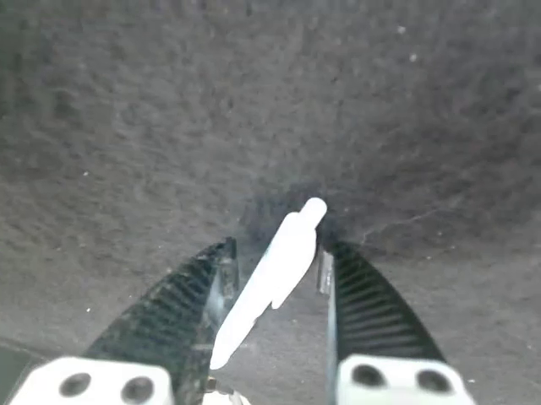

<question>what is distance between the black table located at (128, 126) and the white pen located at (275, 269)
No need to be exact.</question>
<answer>About 6 centimeters</answer>
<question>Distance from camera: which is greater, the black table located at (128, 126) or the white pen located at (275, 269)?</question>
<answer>The white pen</answer>
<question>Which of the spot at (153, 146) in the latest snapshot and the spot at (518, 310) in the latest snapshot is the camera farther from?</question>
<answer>The spot at (518, 310) in the latest snapshot</answer>
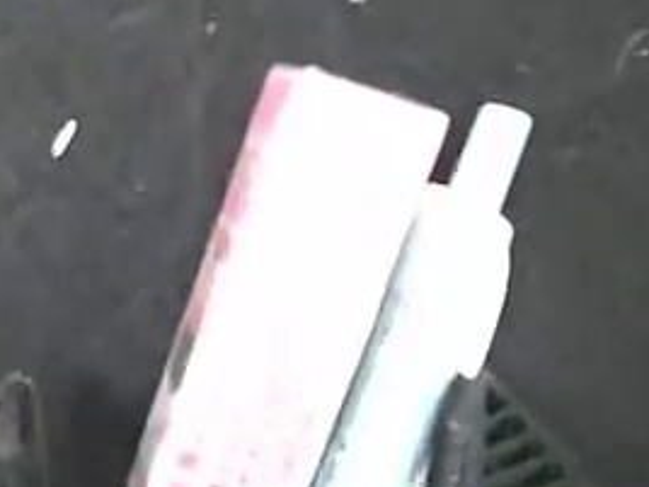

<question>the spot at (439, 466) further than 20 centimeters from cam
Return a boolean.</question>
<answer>False</answer>
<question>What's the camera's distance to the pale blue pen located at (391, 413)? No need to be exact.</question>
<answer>About 12 centimeters</answer>
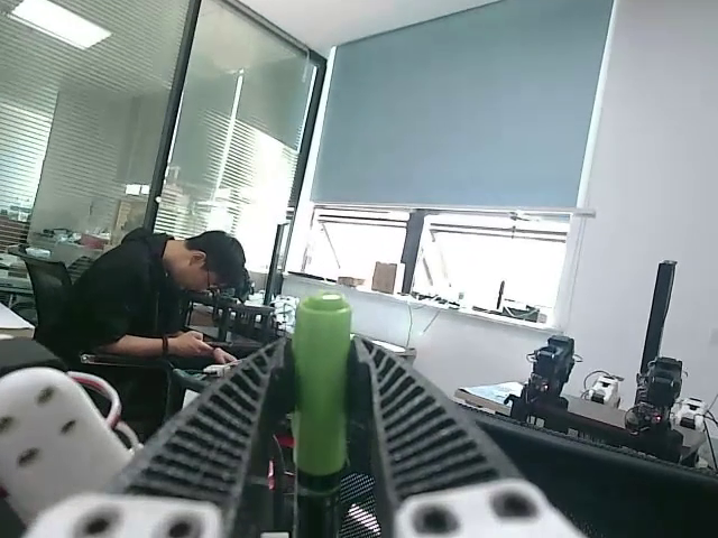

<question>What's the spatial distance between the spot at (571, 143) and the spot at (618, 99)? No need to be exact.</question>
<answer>About 25 centimeters</answer>
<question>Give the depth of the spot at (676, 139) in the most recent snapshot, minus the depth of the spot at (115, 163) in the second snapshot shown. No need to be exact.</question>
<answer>190 centimeters</answer>
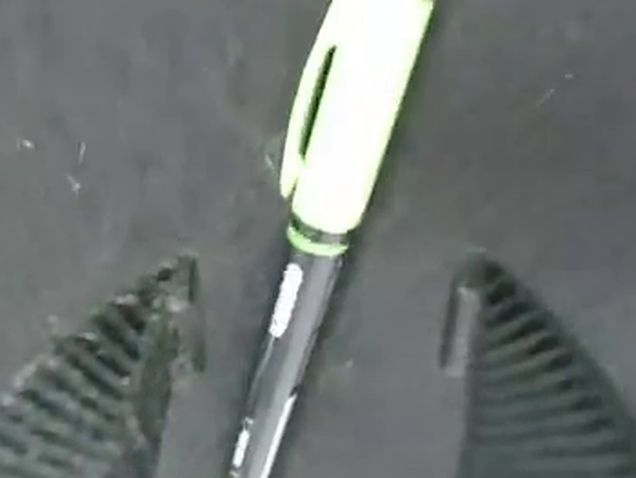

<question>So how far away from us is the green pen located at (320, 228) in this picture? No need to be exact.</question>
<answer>About 14 centimeters</answer>
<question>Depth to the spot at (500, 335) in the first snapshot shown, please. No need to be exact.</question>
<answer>About 14 centimeters</answer>
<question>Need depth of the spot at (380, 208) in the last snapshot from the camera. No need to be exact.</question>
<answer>About 15 centimeters</answer>
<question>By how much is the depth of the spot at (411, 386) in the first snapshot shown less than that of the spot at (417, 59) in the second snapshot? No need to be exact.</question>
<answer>5 centimeters</answer>
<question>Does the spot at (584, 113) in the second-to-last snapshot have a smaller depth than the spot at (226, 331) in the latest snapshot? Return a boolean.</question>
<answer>False</answer>
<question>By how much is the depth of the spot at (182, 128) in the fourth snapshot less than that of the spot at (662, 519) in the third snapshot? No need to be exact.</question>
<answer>27 centimeters</answer>
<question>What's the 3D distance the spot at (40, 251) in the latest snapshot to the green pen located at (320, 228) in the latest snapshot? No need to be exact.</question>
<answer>About 5 centimeters</answer>
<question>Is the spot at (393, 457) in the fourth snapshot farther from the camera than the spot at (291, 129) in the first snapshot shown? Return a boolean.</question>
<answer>True</answer>
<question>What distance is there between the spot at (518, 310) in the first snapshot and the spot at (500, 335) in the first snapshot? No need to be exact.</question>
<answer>About 2 centimeters</answer>
